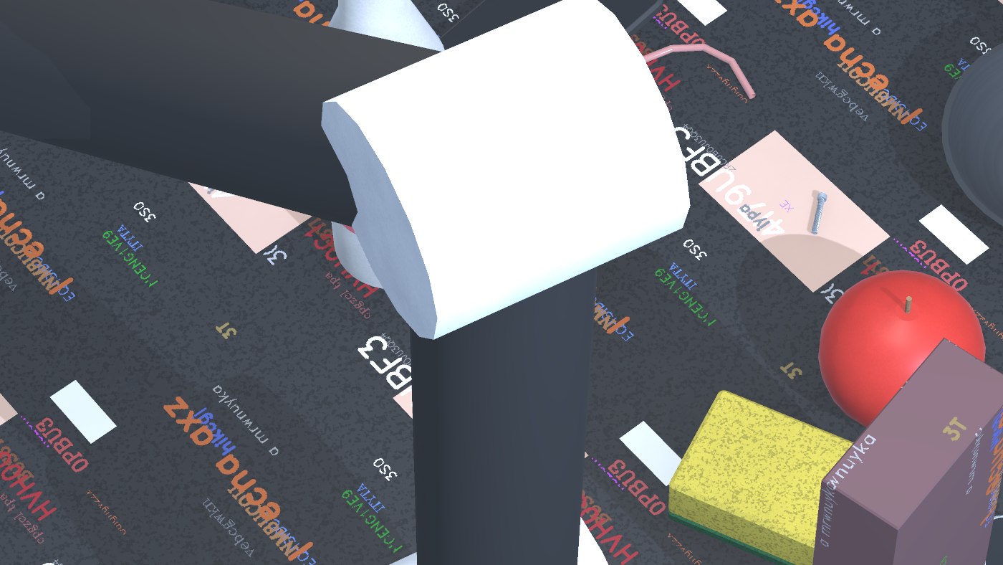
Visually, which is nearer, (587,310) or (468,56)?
(468,56)

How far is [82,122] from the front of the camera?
1.140 metres

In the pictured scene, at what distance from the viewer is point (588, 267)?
1045mm

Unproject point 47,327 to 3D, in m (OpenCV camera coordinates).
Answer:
(-0.216, 0.021, 1.599)

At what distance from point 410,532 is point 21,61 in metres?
0.442

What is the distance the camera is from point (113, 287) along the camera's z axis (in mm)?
1611

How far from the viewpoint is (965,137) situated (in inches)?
63.95

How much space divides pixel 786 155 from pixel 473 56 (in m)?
0.633

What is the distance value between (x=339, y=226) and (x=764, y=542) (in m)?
0.253

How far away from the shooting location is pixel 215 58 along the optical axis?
1.095 meters

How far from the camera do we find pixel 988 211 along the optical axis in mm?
1583

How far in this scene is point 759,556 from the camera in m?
1.519

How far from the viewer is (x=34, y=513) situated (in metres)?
1.543

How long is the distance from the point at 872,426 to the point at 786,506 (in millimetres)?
161

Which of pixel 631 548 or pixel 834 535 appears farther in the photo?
pixel 631 548

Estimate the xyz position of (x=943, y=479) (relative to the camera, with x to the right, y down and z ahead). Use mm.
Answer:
(176, 78, 1336)

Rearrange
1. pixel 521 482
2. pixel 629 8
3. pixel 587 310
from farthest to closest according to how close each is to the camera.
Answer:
pixel 629 8 > pixel 521 482 > pixel 587 310
